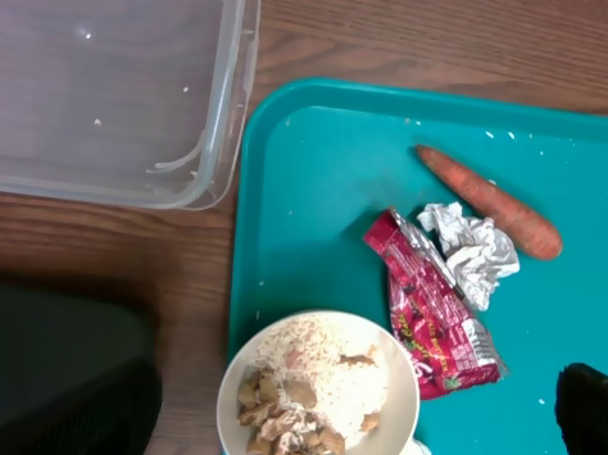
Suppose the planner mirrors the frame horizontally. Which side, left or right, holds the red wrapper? left
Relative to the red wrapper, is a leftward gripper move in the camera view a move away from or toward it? away from
